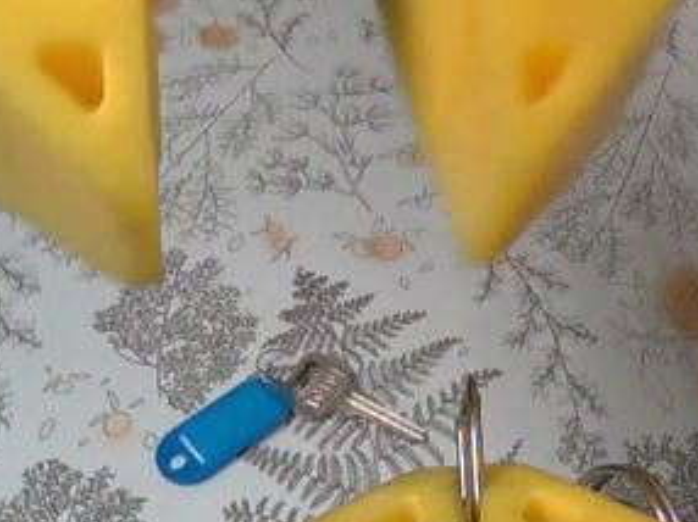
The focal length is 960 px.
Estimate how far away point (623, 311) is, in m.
0.371
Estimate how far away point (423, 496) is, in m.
0.083
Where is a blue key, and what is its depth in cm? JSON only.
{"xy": [247, 411], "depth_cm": 31.7}
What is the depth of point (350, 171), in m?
0.419
